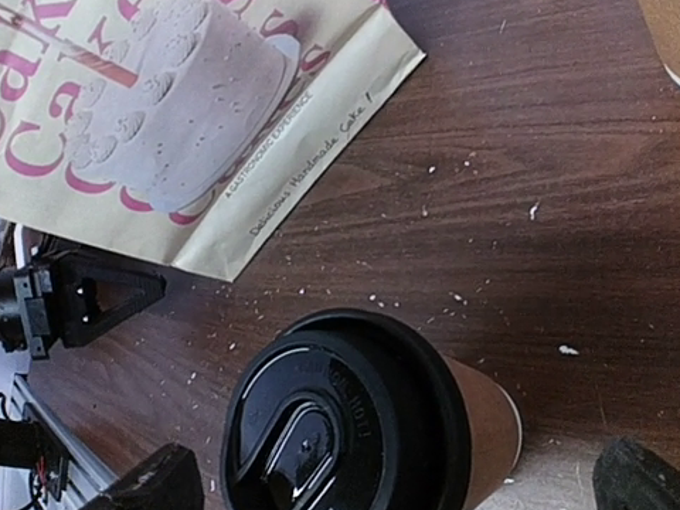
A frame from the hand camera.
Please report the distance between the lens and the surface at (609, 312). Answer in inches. 7.2 inches
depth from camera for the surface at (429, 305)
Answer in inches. 9.5 inches
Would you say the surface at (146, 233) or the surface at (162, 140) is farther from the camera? the surface at (146, 233)
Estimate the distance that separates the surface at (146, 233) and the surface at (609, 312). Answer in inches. 9.7 inches
